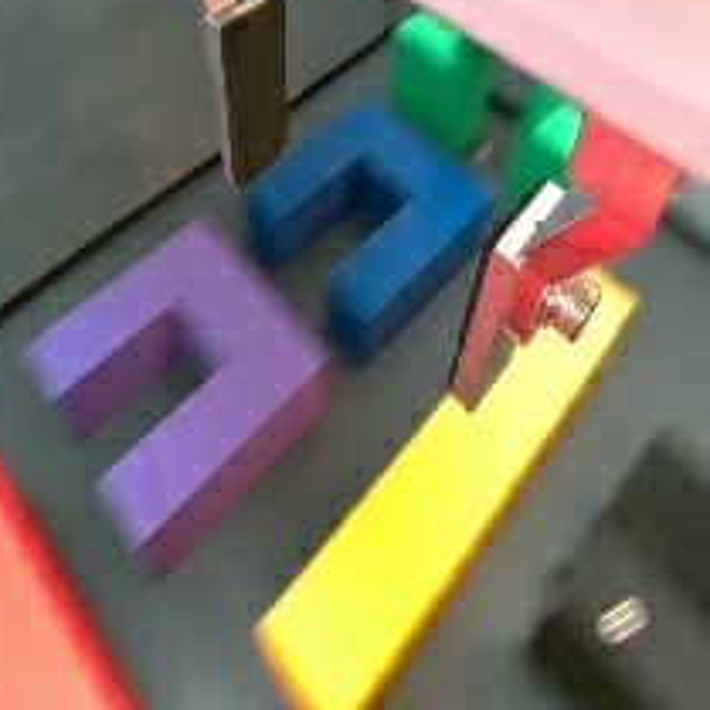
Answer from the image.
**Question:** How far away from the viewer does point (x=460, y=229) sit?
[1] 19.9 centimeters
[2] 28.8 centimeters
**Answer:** 2

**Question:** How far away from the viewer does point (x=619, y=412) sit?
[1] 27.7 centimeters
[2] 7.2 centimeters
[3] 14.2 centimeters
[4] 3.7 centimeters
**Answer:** 1

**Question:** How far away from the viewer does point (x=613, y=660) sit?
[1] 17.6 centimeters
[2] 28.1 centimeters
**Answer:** 1

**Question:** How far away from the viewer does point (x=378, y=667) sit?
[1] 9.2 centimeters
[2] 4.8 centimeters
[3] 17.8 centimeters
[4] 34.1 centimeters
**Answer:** 3

